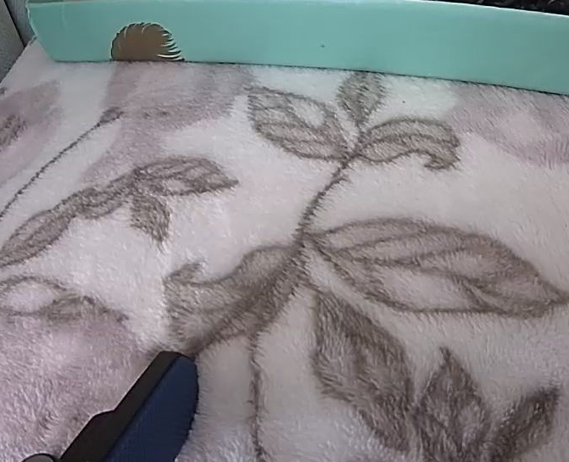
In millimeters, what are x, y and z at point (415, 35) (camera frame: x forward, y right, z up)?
(136, 35, 55)

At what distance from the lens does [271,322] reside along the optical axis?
0.12m

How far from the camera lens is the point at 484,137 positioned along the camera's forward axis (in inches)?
5.33

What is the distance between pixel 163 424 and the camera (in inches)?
3.87

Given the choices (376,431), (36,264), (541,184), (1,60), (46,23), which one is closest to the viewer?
(376,431)

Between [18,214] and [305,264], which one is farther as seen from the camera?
[18,214]

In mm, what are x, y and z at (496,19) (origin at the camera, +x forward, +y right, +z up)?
(121, 54, 56)

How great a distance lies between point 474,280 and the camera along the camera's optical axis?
113 millimetres

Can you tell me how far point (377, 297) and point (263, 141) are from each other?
0.195 ft

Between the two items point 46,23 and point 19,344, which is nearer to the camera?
point 19,344

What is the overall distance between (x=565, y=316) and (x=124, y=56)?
0.564 ft

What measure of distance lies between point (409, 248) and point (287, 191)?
0.120 feet

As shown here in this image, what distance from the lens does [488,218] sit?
12.1cm

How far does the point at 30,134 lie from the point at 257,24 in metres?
0.10

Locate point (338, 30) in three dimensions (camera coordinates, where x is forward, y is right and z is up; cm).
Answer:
(14.4, 1.4, 5.8)

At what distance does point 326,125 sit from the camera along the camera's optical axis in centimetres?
14.8

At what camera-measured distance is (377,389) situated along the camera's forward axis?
4.13 inches

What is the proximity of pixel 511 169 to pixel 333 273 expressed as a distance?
0.06 metres

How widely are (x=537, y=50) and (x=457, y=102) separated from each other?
29 millimetres

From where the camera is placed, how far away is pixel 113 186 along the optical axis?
0.15 meters

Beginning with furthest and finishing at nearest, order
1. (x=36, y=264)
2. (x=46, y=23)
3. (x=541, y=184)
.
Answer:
(x=46, y=23) → (x=36, y=264) → (x=541, y=184)

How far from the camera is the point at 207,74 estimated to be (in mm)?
174
